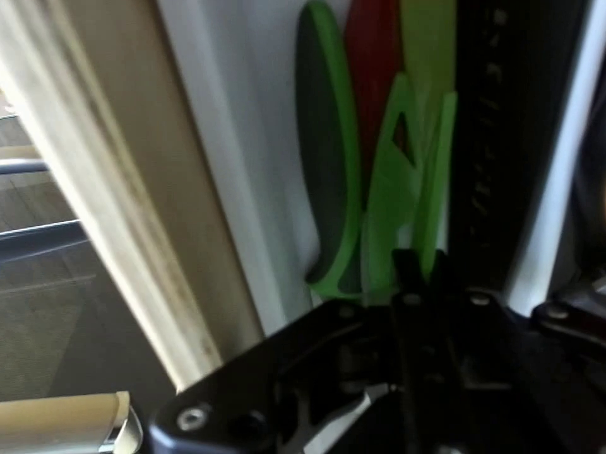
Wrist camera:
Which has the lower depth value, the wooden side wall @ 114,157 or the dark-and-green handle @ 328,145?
wooden side wall
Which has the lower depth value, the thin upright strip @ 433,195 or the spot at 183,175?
spot at 183,175
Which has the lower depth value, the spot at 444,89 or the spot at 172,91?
spot at 172,91
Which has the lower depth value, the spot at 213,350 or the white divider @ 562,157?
spot at 213,350
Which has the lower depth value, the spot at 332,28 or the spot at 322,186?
spot at 332,28
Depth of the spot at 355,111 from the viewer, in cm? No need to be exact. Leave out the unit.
15
